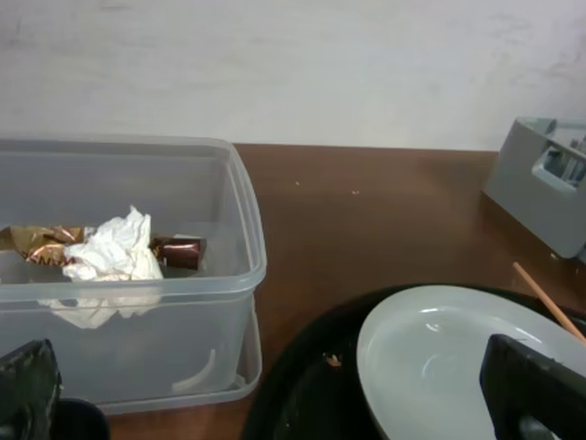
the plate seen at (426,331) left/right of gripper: right
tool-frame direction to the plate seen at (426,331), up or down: down
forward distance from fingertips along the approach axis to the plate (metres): 0.191
